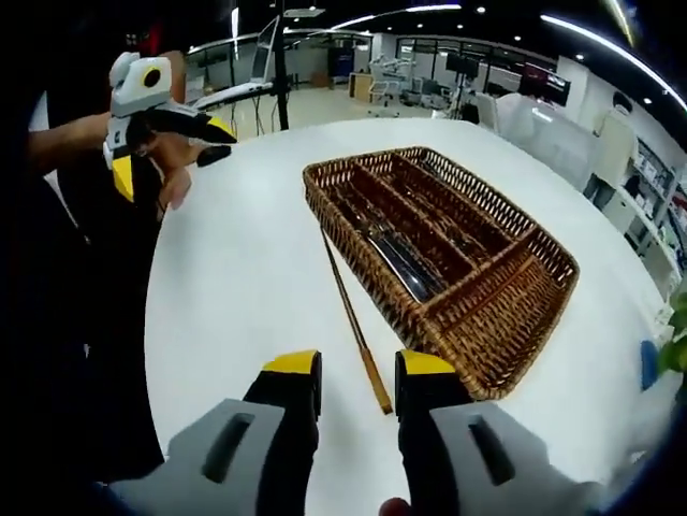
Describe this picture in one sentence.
A gripper with yellow-tipped jaws is held over a white table with a divided wicker basket and a thin wooden stick beside it, while another gripper is held in a hand at the left and an office-like room is visible behind.
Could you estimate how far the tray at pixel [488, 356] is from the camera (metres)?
0.177 meters
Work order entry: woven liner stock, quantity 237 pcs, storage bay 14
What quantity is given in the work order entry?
237 pcs
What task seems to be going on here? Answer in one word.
Sorting
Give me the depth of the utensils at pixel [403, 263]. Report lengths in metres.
0.253 meters
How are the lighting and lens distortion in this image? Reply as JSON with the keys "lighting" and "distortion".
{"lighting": "bright table under indoor ceiling lights, with very dark areas at the left", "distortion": "strong wide-angle curve"}
